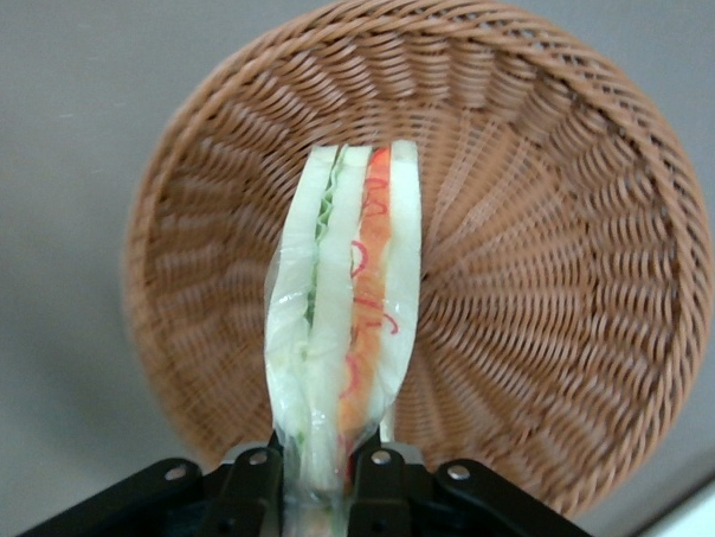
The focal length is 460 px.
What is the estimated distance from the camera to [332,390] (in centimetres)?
13.0

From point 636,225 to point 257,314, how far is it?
0.701ft

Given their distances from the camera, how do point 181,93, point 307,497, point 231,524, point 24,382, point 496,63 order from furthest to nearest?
point 24,382 → point 181,93 → point 496,63 → point 307,497 → point 231,524

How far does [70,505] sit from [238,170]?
0.297 meters

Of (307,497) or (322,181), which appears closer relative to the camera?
(307,497)

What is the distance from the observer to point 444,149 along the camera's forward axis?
9.84 inches

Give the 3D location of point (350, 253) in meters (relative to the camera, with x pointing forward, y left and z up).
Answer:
(0.147, 0.002, 0.005)

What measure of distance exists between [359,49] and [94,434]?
318 millimetres

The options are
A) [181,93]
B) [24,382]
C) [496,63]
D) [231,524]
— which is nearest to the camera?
[231,524]

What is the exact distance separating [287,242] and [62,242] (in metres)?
0.231

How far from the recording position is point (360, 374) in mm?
133

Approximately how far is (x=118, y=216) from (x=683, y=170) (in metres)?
0.310

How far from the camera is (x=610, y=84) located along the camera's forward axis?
19.2 cm

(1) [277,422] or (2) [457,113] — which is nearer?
(1) [277,422]

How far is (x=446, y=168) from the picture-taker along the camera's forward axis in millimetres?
252

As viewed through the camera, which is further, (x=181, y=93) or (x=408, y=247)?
(x=181, y=93)

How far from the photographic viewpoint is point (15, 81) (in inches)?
11.17

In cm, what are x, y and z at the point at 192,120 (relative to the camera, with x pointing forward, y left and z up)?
(22.0, 7.8, 7.0)

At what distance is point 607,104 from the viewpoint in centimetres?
19.3

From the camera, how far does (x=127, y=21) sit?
268mm

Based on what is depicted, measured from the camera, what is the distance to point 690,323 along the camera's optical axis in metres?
0.207

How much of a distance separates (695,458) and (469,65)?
278 millimetres

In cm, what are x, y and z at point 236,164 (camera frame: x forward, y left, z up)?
(25.3, 6.6, 5.7)
